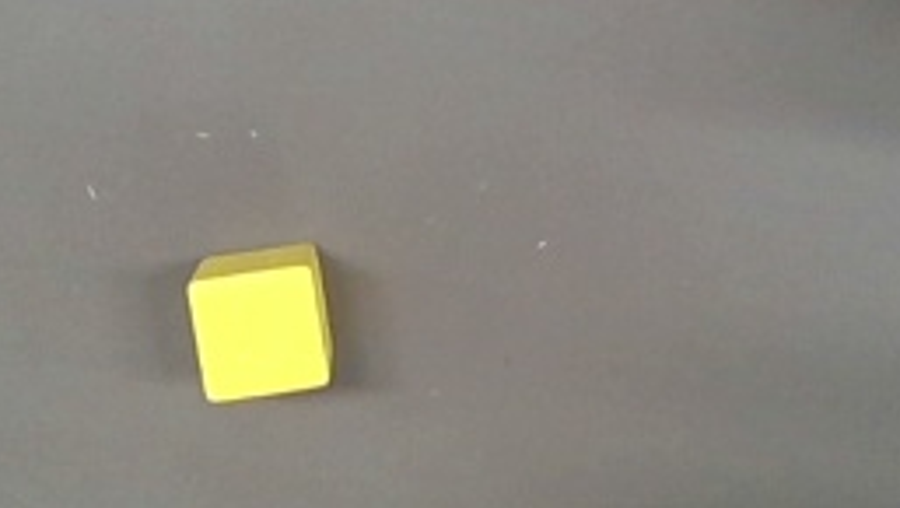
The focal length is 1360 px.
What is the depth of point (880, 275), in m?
0.57
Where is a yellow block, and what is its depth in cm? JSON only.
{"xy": [260, 303], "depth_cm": 53.3}
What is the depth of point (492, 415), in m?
0.58
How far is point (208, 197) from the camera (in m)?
0.58
